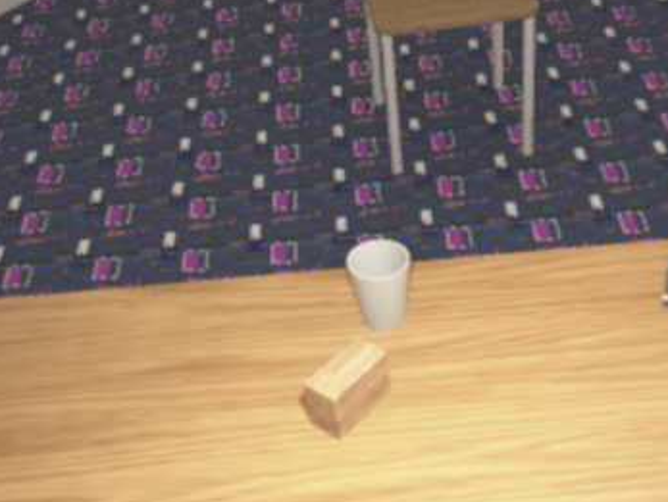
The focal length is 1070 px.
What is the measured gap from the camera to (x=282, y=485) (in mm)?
1332

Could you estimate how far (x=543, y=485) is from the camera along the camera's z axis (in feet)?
4.22

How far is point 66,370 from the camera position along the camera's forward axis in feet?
5.04

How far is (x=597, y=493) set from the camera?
126.7cm

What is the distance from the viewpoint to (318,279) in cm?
163.2

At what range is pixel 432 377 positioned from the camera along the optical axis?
1.45 meters

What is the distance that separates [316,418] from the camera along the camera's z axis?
1.39m
